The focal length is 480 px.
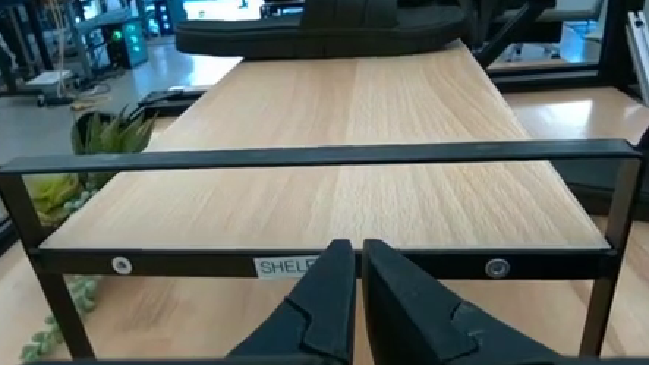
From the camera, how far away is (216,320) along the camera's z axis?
341 millimetres

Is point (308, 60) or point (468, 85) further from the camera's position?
point (308, 60)

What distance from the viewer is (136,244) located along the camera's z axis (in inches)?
5.90

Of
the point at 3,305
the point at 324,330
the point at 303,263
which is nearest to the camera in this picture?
the point at 324,330

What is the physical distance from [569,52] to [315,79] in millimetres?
704

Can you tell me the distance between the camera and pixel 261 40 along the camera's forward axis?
0.392 m

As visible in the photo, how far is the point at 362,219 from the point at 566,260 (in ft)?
0.201

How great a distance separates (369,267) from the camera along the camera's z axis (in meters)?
0.091

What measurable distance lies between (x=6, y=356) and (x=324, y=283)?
1.142ft

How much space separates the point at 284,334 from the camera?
0.208ft

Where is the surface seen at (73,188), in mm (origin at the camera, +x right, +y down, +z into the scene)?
(-209, 5, 387)

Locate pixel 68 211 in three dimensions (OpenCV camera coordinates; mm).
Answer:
(-206, 23, 372)

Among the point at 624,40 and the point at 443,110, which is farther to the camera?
the point at 624,40

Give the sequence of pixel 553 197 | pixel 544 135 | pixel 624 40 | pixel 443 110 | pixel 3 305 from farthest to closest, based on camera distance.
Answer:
pixel 624 40
pixel 544 135
pixel 3 305
pixel 443 110
pixel 553 197

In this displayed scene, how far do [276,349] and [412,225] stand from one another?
3.91 inches

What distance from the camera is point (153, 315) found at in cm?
35.0

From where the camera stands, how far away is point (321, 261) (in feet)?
0.301

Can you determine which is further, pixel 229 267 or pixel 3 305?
pixel 3 305

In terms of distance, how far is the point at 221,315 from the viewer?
346 millimetres

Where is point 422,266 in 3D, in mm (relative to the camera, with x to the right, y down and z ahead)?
(29, 25, 143)

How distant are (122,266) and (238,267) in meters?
0.038

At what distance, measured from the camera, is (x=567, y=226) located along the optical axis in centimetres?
14.9

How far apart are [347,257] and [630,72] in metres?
0.748
